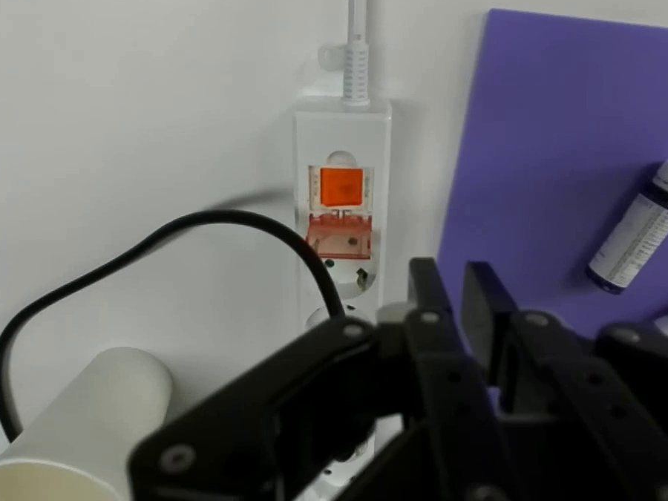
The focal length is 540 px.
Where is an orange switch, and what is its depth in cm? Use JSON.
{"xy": [342, 180], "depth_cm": 27.7}
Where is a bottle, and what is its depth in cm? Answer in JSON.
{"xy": [659, 205], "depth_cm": 29.5}
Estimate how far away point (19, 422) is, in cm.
40.6
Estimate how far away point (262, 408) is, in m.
0.094
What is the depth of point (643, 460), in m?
0.076
